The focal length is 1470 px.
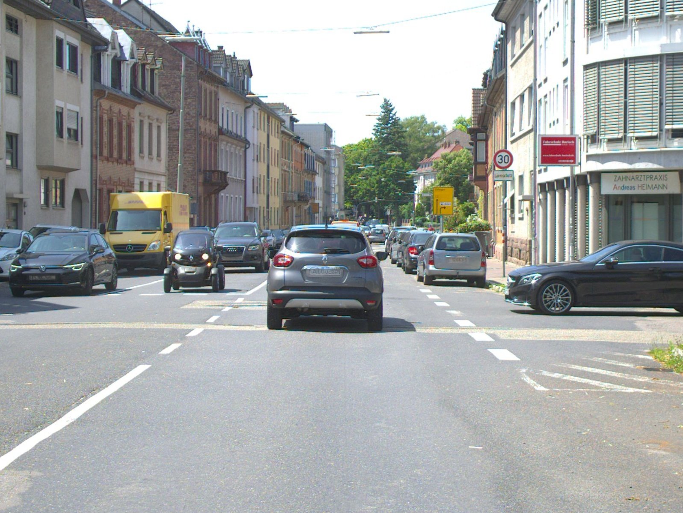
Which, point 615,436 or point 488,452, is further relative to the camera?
point 615,436

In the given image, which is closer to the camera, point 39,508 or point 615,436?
point 39,508

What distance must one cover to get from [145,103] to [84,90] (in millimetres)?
14907

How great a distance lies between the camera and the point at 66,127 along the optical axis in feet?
189

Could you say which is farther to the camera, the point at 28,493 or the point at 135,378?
the point at 135,378

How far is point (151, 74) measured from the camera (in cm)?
7768

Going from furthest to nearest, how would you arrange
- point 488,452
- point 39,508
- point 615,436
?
point 615,436
point 488,452
point 39,508

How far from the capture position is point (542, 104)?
2028 inches

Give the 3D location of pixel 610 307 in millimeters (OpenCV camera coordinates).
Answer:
(5146, 977, 28062)

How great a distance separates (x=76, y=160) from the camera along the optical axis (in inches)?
2330

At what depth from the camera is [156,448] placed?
10144 millimetres

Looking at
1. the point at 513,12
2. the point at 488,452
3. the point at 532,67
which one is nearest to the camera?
the point at 488,452

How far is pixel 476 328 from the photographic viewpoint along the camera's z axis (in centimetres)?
2210

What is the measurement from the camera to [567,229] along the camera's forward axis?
150 ft

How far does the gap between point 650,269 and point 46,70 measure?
35.4 m

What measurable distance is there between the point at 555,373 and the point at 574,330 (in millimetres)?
6713

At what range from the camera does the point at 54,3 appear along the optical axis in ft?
182

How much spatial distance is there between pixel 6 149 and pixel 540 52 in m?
18.9

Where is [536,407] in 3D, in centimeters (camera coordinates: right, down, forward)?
(164, 126, 1232)

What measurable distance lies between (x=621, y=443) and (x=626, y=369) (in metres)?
5.80

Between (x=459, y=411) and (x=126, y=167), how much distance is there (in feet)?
198

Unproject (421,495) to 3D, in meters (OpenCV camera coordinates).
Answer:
(0.45, 1.34, 8.34)

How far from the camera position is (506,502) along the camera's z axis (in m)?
8.10
